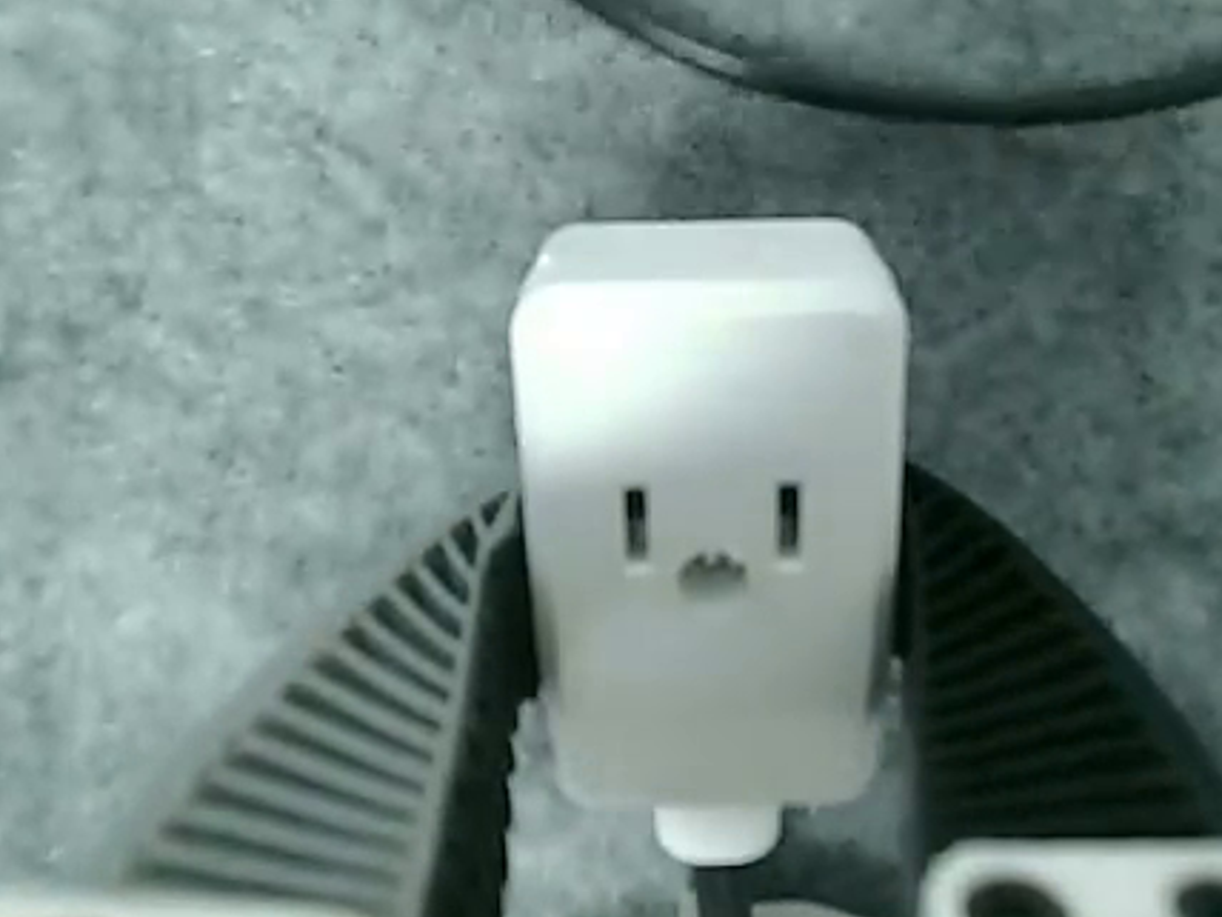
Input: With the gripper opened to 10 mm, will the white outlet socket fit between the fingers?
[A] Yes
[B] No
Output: B
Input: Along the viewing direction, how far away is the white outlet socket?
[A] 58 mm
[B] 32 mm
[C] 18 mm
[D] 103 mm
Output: D
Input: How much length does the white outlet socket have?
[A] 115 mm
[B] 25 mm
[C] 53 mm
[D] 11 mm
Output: C
